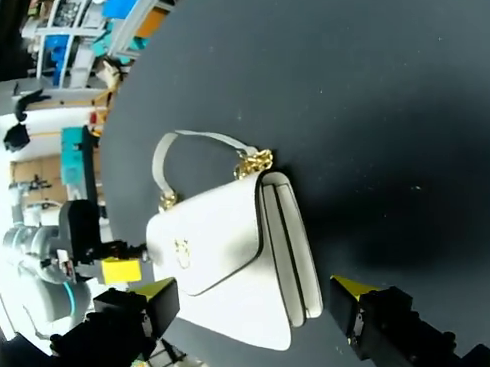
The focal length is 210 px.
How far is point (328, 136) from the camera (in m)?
0.146
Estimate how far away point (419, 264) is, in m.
0.112
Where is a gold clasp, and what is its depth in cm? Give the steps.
Location: (254, 163)
Edges: (236, 166), (272, 161)
Apparent size = √((272 − 236)² + (166 − 161)²) = 36 px
Actual size ≈ 3.2 cm
Depth = focal length × actual size ÷ apparent size = 210 × 3.2 ÷ 36 = 18.7 cm
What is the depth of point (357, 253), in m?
0.142
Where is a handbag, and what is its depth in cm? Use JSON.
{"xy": [232, 243], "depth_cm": 14.6}
